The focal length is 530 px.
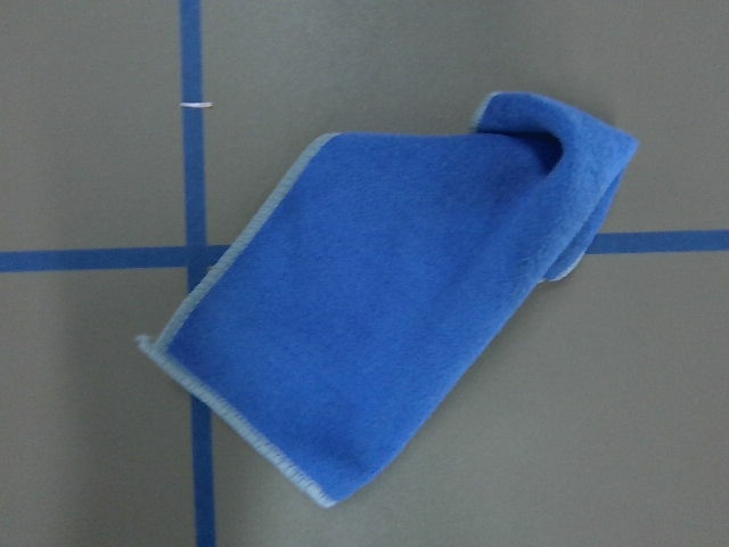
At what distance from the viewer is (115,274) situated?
0.261m

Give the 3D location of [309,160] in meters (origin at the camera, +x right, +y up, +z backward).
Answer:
(-0.027, 0.053, -0.250)

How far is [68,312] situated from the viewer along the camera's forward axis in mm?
262

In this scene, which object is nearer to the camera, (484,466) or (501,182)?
(501,182)

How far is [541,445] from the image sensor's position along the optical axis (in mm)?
266

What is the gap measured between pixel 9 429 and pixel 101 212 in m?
0.120

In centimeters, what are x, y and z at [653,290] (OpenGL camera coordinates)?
(14.3, -0.9, -26.2)

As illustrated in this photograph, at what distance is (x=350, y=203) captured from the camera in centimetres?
25.1

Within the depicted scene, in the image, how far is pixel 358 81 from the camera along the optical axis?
256 mm

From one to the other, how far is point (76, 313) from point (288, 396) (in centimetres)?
11.3

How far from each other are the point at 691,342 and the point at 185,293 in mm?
254

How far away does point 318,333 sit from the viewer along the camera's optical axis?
10.19 inches

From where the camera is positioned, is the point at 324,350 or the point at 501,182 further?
the point at 324,350

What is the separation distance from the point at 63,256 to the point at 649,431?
30.6 centimetres

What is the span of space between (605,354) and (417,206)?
0.120 metres

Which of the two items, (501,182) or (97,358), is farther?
(97,358)

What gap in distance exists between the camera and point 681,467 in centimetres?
26.6

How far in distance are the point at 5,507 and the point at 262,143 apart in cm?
22.7

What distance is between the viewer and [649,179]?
25.9cm

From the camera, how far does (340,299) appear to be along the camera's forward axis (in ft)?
0.847

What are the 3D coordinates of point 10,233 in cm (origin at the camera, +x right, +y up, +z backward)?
(-17.6, 1.9, -26.0)
